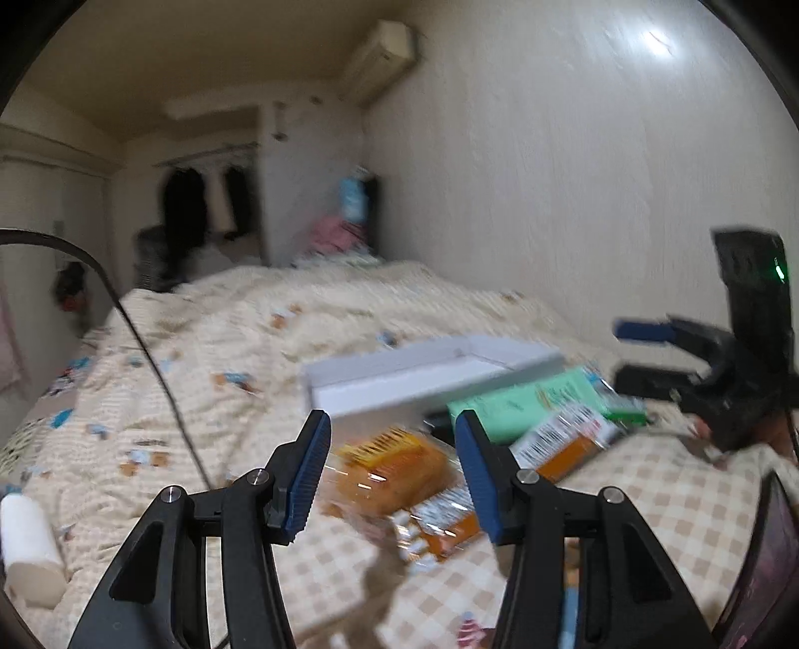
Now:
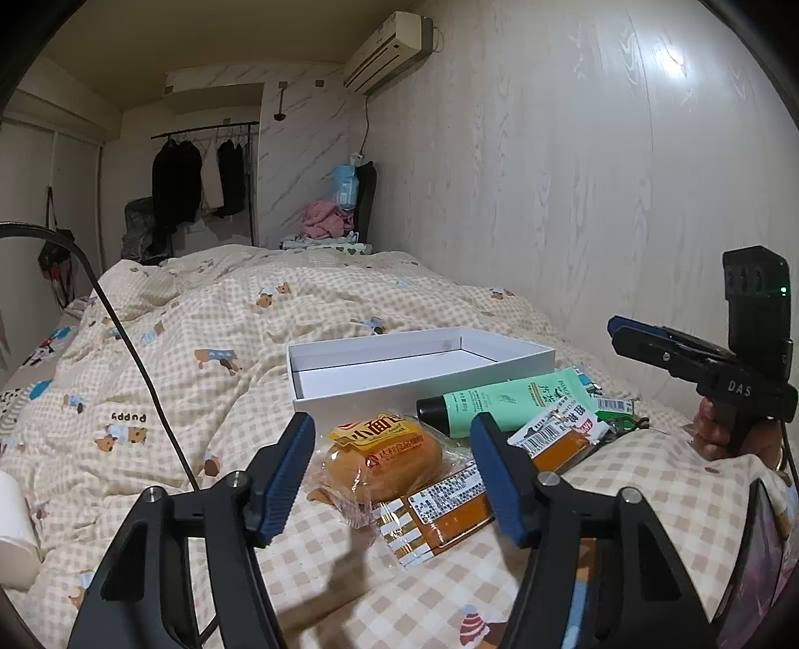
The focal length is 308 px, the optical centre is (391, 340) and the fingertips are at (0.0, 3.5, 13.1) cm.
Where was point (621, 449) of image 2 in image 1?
[627, 451]
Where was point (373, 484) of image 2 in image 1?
[379, 497]
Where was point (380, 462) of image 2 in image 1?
[385, 476]
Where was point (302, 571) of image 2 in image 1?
[315, 581]
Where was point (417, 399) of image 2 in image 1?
[423, 411]
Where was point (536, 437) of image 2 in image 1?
[539, 443]
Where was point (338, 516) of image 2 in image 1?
[348, 528]
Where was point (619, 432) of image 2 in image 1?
[629, 432]
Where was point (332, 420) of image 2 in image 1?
[343, 436]
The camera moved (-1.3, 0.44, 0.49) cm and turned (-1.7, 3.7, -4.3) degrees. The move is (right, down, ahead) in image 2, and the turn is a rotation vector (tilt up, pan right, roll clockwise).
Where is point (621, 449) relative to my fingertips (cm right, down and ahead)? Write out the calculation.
Match in image 1: (627, 451)
Lens distortion: too large to triangulate
Depth by eye ~ 12.1 cm
Right of the camera ~ 12.2 cm
Down from the camera ~ 5.7 cm
From the fingertips = (right, down, depth) - fingertips = (12.2, 5.7, 12.1) - (0.0, 3.5, 13.1) = (12.2, 2.2, -1.0) cm
Would closing now pinch that exact spot? no
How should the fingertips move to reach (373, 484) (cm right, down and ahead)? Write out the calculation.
Match in image 1: (379, 497)
Lens distortion: small
Without the rotation = (379, 497) rotated by (1.7, -3.7, 4.3) degrees = (348, 484)
Disparity in x = 348 - 373 = -25 px
Pixels from centre = 348 - 391 = -43 px
Depth = (focal length * move right - pixels from centre * move ahead) / disparity = (308 * (-1.3) - (-43) * 0.49) / (-25) = (-400.4 - (-21.07)) / (-25) = -379.33 / (-25) = 15.2 cm
Right of the camera ~ -1.0 cm
Down from the camera ~ 7.7 cm
From the fingertips = (right, down, depth) - fingertips = (-1.0, 7.7, 15.2) - (0.0, 3.5, 13.1) = (-1.0, 4.2, 2.1) cm
Would closing now pinch that exact spot? no
